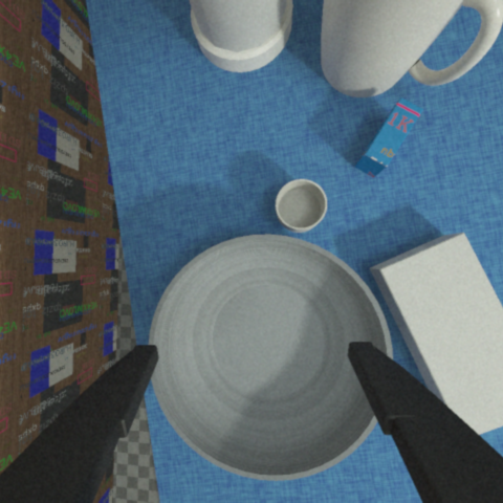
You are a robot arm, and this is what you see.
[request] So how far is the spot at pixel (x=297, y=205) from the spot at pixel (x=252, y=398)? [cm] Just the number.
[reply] 17
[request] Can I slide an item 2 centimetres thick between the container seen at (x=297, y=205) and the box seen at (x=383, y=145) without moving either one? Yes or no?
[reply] yes
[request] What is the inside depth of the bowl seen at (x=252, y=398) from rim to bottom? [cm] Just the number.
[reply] 4
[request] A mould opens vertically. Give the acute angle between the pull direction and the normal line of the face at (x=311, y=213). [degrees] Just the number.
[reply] 0
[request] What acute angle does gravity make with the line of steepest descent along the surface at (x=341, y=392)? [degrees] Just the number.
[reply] 52
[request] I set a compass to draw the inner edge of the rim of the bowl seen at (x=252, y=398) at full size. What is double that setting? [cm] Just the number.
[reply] 17
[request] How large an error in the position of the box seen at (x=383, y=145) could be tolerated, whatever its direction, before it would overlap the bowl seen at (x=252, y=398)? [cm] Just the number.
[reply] 8
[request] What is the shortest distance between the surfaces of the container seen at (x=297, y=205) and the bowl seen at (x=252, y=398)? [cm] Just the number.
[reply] 1
